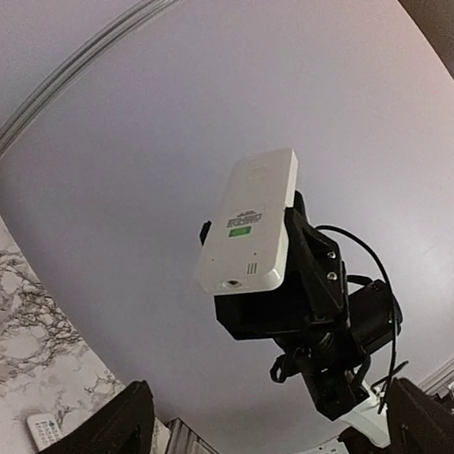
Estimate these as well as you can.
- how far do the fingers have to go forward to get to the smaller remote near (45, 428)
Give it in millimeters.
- approximately 112mm
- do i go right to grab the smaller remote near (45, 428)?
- no
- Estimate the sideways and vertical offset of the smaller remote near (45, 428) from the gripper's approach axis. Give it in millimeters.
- left 308mm, then down 287mm
